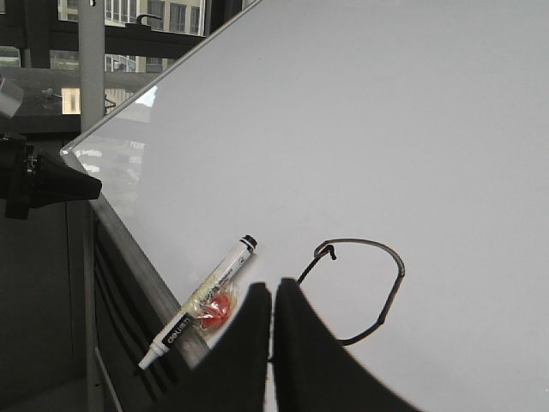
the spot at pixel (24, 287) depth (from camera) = 1031 mm.
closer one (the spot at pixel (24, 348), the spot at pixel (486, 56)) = The spot at pixel (486, 56).
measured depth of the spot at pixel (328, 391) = 65 mm.
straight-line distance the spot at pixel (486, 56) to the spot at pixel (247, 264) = 307 mm.
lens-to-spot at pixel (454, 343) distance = 262 mm.
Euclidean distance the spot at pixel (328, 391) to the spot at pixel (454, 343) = 230 mm.
